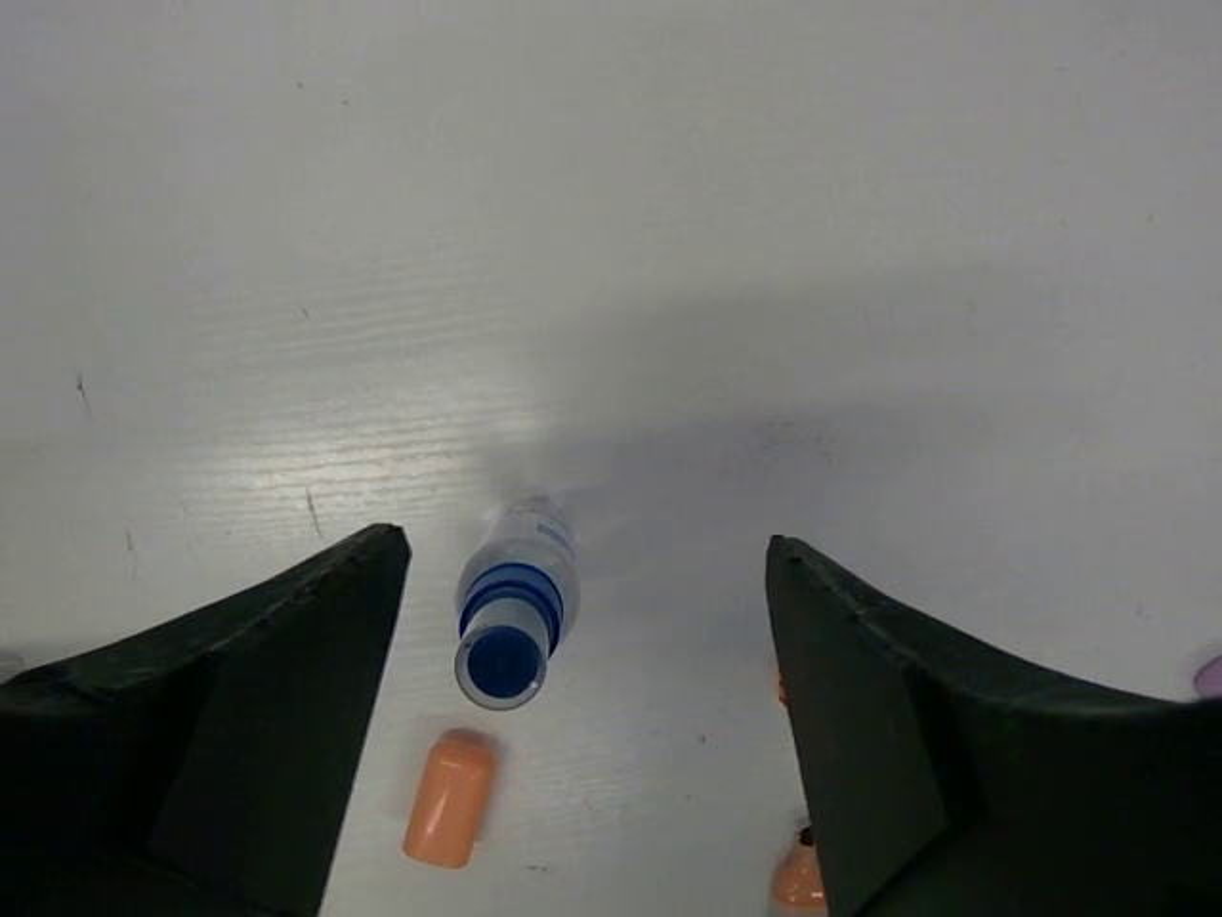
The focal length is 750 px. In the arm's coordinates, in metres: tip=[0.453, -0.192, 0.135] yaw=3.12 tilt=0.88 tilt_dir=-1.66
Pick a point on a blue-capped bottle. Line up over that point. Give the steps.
Blue-capped bottle: at (520, 597)
Spot straight below the gripper: (567, 509)
Error right in the picture: about -0.013 m
Error up in the picture: about -0.010 m
Picture right, in the arm's axes = (cos(yaw), sin(yaw)) = (cos(3.12), sin(3.12)) = (-1.000, 0.022)
Picture up, in the arm's axes = (-sin(yaw), cos(yaw)) = (-0.022, -1.000)
Move = error right * picture right + error up * picture up = -0.013 * (-1.000, 0.022) + (-0.010) * (-0.022, -1.000) = (0.013, 0.010) m
New position = tip + move = (0.453, -0.192) + (0.013, 0.010) = (0.466, -0.182) m
Length of the move = sqrt(0.013^2 + 0.010^2) = 0.016 m
Already lined up (within 0.02 m)? 0.016 < 0.02, so yes
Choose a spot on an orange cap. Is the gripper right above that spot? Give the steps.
Orange cap: at (461, 768)
Spot straight below the gripper: (567, 509)
Error right in the picture: about -0.036 m
Error up in the picture: about -0.088 m
Picture right, in the arm's axes = (cos(yaw), sin(yaw)) = (cos(3.12), sin(3.12)) = (-1.000, 0.022)
Picture up, in the arm's axes = (-sin(yaw), cos(yaw)) = (-0.022, -1.000)
Move = error right * picture right + error up * picture up = -0.036 * (-1.000, 0.022) + (-0.088) * (-0.022, -1.000) = (0.038, 0.087) m
New position = tip + move = (0.453, -0.192) + (0.038, 0.087) = (0.491, -0.105) m
Length of the move = sqrt(0.038^2 + 0.087^2) = 0.095 m
Lined up (within 0.02 m)? 0.095 >= 0.02, so no
